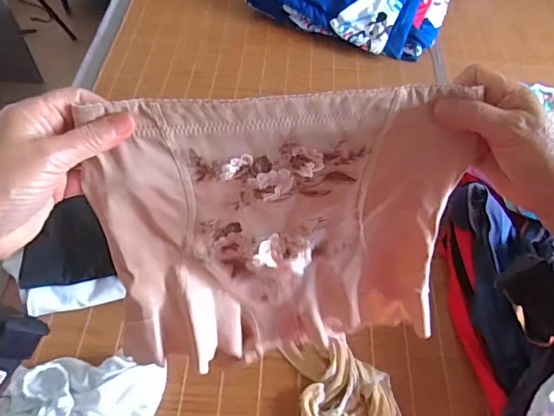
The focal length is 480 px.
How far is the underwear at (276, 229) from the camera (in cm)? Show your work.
Edge pixels: (80, 166), (469, 166)
Real span ~ 34.1 cm
Span in the image = 469 - 80 = 389 px
Depth = focal length * real span / span in the image = 480 * 34.1 / 389 = 42.1 cm
